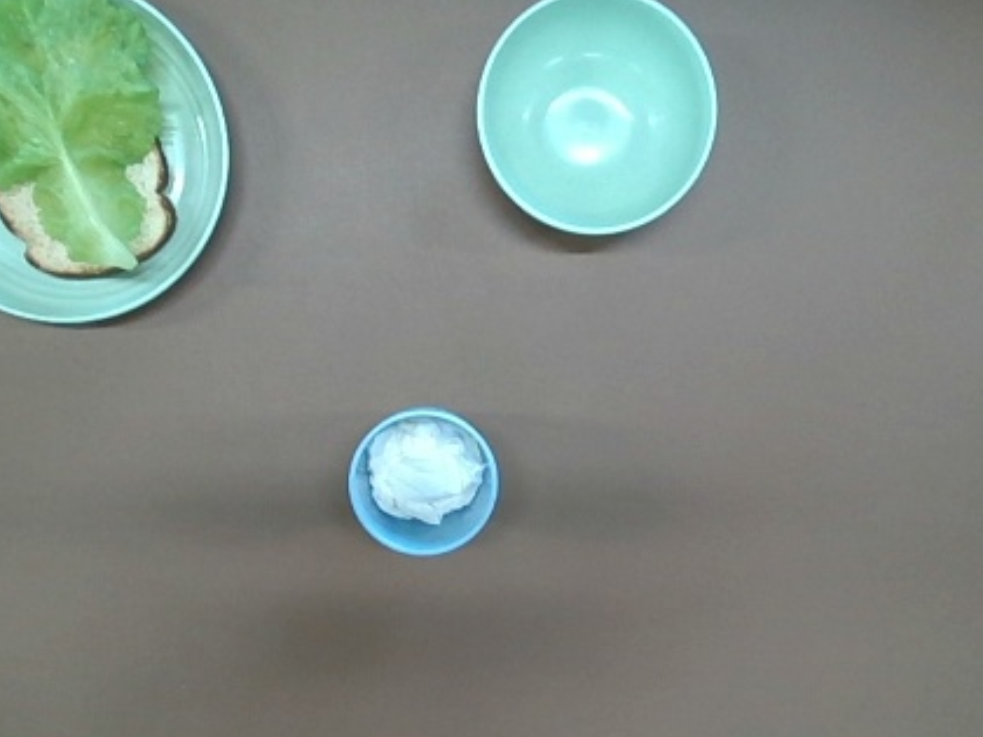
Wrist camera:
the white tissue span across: 6.4cm
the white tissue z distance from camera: 51.5cm
